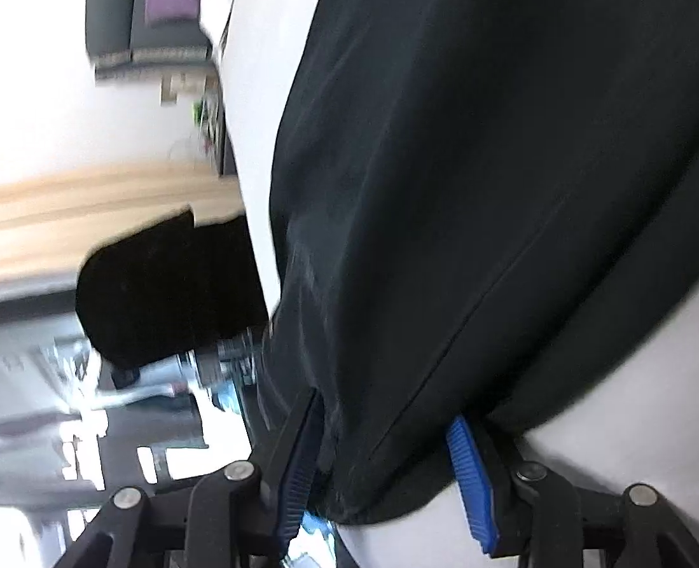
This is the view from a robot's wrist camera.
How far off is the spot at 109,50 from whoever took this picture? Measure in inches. 56.8 inches
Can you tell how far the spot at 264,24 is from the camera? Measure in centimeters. 51.0 centimeters
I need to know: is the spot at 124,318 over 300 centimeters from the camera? no
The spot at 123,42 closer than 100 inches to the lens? yes
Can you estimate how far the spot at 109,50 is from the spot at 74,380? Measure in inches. 74.6 inches
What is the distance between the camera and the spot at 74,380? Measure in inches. 78.0 inches
